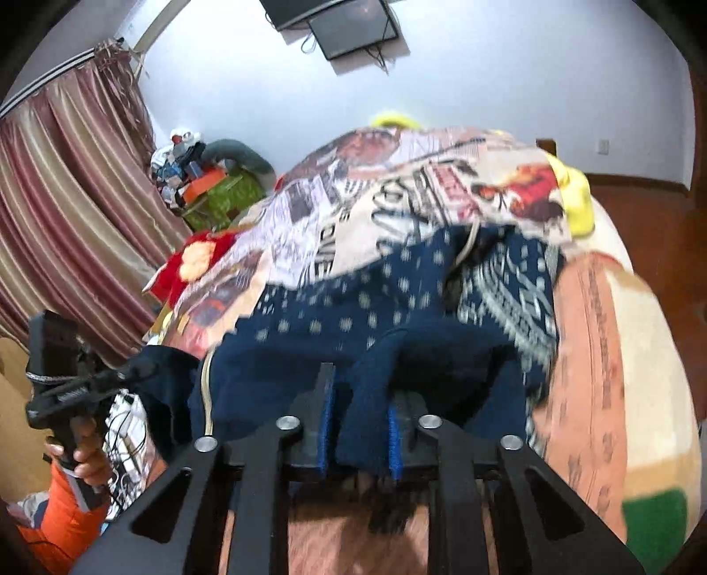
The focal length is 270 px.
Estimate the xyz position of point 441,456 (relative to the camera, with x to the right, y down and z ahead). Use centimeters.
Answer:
(2.2, 4.2, 6.1)

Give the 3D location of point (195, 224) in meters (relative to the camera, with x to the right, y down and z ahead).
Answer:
(-1.142, -0.522, 1.619)

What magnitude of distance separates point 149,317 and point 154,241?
21.47 inches

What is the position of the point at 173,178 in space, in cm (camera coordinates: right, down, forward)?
(-131.5, -85.6, 147.8)

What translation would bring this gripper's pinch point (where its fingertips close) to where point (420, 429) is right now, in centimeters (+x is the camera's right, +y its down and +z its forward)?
(1.8, 0.3, -5.6)

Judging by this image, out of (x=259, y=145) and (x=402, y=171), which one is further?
(x=259, y=145)

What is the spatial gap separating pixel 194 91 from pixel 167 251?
120.3cm

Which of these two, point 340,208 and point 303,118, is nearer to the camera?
point 340,208

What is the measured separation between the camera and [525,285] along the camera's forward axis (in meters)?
0.21

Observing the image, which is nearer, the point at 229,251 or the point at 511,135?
the point at 229,251

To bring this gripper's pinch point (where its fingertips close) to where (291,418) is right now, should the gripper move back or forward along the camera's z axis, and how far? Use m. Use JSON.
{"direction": "back", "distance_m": 0.052}

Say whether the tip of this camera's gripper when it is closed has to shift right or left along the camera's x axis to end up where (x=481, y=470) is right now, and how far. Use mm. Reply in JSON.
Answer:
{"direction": "right", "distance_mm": 34}

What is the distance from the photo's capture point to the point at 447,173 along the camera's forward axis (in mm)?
440

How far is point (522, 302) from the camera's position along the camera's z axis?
0.653ft

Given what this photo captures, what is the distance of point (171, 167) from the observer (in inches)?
56.27

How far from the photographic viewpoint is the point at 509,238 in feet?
0.85

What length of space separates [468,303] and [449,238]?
0.217 ft

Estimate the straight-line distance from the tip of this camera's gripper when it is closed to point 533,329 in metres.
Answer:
0.15

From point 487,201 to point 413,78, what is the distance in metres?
1.20

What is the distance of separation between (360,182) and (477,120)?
1038 millimetres

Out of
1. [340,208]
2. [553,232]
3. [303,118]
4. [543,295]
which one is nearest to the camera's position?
[543,295]

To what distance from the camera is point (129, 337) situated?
1.28 m

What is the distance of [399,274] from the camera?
281 mm

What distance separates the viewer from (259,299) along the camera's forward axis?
0.47 m

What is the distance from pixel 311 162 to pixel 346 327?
69.5 centimetres

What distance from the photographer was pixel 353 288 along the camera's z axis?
31.0 cm

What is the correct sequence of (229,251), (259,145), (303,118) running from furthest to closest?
1. (259,145)
2. (303,118)
3. (229,251)
